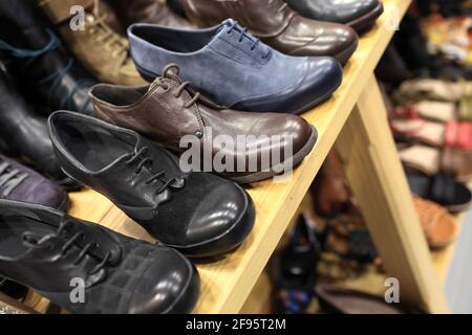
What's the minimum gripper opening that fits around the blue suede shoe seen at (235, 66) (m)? 0.096m.
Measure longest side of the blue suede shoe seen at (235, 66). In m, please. 0.254m.
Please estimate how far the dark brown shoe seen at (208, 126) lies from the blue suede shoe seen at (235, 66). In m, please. 0.090m.
